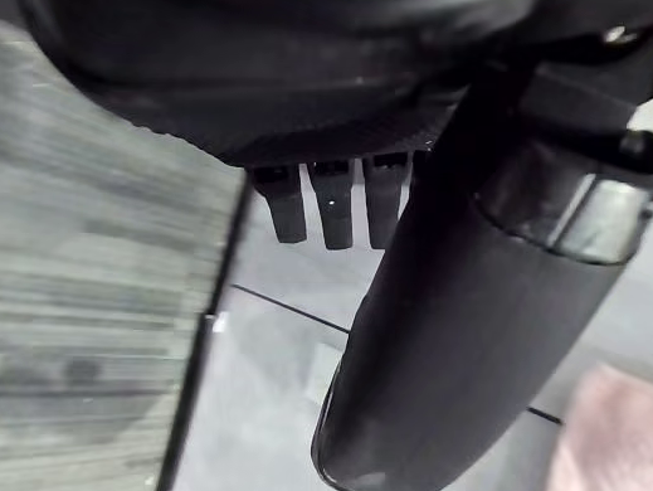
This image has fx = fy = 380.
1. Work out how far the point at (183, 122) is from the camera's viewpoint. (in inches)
2.8
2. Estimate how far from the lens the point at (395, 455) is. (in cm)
7.5
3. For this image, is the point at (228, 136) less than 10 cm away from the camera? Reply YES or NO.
YES
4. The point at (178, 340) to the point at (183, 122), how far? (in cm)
84.5
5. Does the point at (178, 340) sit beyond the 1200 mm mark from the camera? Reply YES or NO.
NO
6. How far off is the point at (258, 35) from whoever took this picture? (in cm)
5.2
